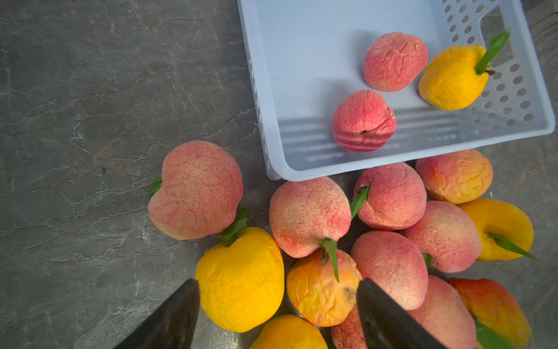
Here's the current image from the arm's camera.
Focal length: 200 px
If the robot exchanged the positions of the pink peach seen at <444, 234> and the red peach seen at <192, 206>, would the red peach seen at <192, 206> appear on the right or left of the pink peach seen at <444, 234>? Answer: right
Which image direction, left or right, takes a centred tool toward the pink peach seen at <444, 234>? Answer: right
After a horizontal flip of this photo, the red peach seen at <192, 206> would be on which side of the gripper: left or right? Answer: right
